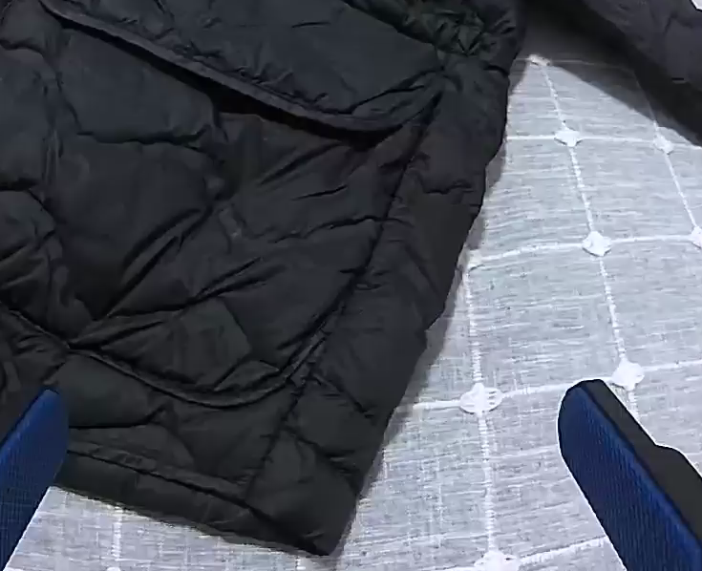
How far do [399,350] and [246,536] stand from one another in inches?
3.67

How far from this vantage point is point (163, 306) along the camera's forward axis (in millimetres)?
223

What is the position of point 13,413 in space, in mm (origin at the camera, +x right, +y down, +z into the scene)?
(-61, 25, 93)

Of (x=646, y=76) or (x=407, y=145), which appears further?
(x=646, y=76)

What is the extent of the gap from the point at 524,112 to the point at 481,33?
0.052 m

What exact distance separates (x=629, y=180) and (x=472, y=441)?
0.573ft

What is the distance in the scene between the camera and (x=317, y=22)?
278mm

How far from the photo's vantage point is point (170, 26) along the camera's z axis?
248 millimetres

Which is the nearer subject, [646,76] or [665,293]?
[665,293]

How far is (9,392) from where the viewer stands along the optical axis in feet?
0.667

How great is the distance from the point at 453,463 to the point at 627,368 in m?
0.092

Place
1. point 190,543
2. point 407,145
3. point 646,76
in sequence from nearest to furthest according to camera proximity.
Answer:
1. point 190,543
2. point 407,145
3. point 646,76

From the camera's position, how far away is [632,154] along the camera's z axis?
31.3 centimetres

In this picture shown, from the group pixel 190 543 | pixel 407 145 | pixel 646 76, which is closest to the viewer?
pixel 190 543

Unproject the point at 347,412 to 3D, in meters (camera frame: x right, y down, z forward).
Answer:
(-0.001, 0.047, 0.216)

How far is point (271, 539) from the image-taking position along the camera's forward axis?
0.683 ft

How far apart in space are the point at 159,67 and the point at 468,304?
17.9 cm

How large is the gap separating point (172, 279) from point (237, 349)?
3.8 centimetres

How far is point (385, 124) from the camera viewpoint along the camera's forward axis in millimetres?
265

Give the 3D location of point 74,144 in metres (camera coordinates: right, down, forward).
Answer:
(-0.114, -0.056, 0.219)

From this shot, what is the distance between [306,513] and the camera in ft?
0.662

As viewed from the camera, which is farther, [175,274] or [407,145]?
[407,145]

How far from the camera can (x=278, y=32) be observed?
0.266 meters
